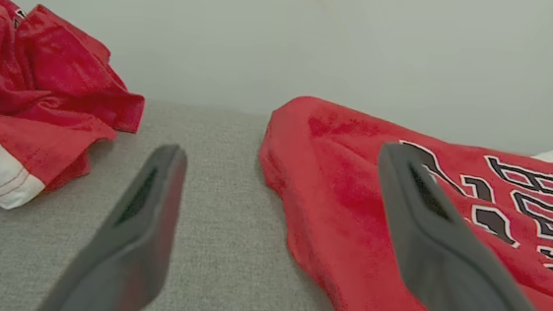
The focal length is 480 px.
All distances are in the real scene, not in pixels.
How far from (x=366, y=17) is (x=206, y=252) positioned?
44.3 centimetres

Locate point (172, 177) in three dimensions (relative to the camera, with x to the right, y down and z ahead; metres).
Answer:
(-0.021, 0.004, 0.097)

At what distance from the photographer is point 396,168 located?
9.7 cm

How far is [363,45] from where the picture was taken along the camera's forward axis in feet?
2.077

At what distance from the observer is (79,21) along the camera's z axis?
57.8cm

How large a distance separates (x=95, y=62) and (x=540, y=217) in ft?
1.090

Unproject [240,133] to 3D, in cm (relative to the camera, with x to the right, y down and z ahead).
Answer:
(-3.0, -1.9, 40.4)

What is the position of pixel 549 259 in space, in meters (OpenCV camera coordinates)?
(0.173, 0.066, 0.311)

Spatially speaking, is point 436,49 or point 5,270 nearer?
point 5,270

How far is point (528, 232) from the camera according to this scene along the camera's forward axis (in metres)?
0.333

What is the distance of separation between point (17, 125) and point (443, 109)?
58.1 centimetres

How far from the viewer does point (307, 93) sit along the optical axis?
660 mm

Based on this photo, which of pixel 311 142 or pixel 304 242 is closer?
pixel 304 242

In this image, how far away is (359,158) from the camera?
33.6 cm

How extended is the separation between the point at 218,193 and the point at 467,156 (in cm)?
20.9

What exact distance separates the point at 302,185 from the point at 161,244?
0.208 metres

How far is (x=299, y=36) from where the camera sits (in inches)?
24.33

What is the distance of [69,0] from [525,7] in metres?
0.584

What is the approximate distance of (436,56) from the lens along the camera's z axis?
65.1 centimetres

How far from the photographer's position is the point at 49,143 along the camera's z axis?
0.264 metres

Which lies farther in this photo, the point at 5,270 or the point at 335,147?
the point at 335,147

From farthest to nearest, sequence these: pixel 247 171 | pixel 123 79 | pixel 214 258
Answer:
pixel 123 79 > pixel 247 171 > pixel 214 258

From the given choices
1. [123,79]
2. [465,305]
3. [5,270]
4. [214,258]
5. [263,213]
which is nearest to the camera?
[465,305]
